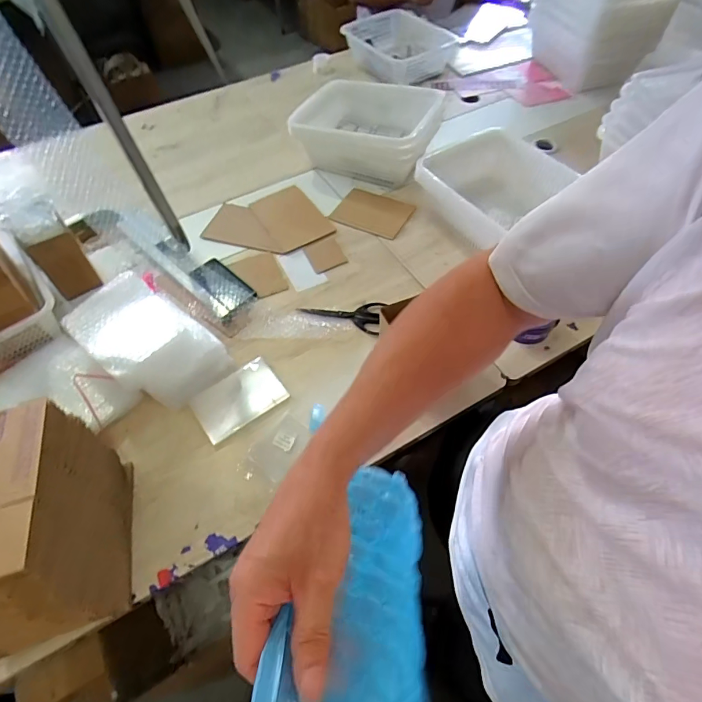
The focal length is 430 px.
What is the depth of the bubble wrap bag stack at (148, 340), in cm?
79.5
